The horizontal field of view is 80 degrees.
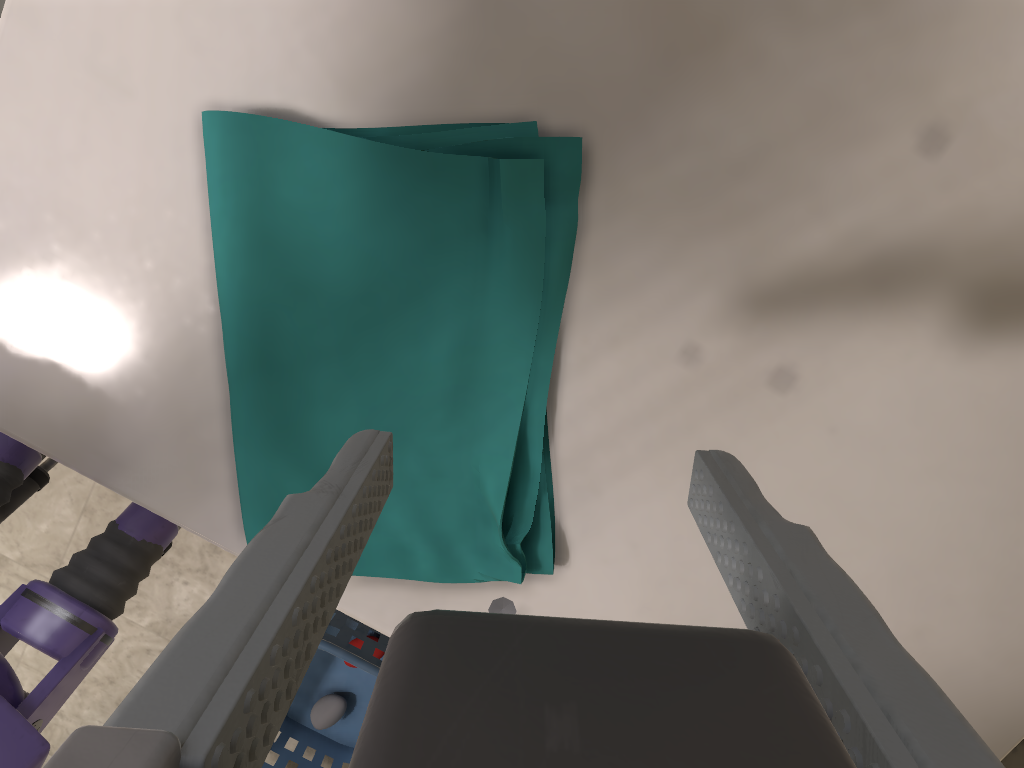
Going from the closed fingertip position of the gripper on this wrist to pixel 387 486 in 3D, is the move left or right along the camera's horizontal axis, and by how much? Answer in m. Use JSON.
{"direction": "left", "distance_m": 0.041}

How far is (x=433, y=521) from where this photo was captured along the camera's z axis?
0.300m

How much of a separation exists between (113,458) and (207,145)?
0.541 feet

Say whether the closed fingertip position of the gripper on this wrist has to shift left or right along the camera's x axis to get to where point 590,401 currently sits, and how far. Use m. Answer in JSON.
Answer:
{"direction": "right", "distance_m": 0.029}

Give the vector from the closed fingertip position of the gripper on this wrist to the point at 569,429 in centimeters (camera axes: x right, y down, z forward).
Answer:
(1.9, -0.1, 12.4)

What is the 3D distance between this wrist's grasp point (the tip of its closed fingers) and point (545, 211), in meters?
0.134

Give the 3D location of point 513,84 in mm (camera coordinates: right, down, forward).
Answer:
(1, -125, 255)

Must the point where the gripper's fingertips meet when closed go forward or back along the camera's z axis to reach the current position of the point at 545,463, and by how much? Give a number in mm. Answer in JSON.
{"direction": "forward", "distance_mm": 127}

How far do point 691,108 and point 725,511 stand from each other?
186 mm

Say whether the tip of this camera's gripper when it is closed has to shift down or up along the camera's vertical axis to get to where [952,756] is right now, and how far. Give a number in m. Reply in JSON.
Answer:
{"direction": "down", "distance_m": 0.022}

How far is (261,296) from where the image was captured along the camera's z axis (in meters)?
0.270

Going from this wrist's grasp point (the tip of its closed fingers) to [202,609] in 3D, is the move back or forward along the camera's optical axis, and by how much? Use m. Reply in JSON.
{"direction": "back", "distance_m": 0.073}

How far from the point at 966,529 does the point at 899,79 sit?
20.7 centimetres

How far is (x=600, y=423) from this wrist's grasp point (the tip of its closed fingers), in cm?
12.7

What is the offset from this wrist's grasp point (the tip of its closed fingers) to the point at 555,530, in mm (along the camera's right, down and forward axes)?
(14, 50, 137)

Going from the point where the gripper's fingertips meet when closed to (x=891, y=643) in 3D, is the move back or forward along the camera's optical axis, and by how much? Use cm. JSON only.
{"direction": "back", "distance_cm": 7.3}

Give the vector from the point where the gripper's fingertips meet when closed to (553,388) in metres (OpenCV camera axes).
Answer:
(0.011, -0.021, 0.119)

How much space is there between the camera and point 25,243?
0.283 m

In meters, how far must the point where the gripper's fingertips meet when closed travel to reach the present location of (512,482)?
0.130

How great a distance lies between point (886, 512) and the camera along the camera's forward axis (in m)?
0.292
